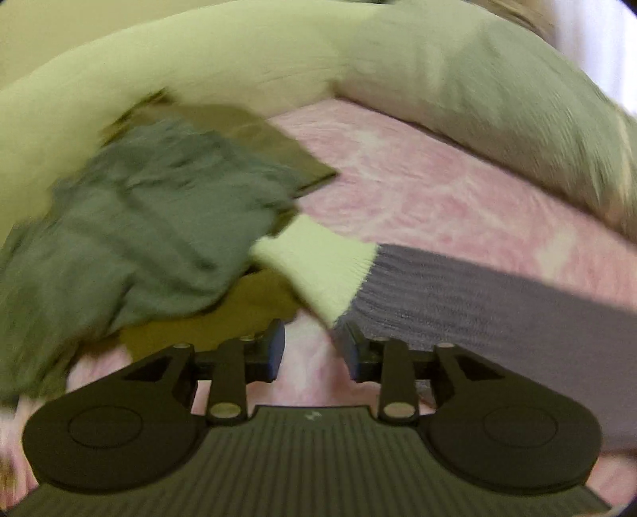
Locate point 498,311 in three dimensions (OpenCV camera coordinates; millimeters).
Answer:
(141, 47, 191)

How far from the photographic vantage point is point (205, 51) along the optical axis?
0.392 metres

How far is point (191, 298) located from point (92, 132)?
1.188ft

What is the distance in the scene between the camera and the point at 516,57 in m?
0.321

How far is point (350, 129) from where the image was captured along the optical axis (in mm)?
450

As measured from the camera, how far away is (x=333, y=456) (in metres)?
0.047

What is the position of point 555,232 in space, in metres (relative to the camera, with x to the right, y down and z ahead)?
(0.274, -0.021, 0.252)

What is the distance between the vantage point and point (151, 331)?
171mm

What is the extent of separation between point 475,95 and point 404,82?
137 millimetres

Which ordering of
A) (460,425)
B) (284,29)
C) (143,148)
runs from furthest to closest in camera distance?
(284,29) → (143,148) → (460,425)

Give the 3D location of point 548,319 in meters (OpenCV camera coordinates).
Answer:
(0.191, 0.056, 0.178)

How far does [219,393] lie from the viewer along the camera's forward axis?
0.066 metres

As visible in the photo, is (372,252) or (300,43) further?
(300,43)

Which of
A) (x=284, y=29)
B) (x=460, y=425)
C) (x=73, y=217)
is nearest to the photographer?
(x=460, y=425)

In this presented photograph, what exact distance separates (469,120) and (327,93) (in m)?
0.331

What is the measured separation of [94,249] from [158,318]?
7.3 cm

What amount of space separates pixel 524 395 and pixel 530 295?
0.194 metres

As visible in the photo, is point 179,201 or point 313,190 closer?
point 179,201

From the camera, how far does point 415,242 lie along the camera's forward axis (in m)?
0.256

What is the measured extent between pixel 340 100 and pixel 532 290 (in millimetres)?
526

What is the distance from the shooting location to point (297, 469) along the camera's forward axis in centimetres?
4.3

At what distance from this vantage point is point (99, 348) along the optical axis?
0.184 m

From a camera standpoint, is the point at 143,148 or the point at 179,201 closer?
the point at 179,201
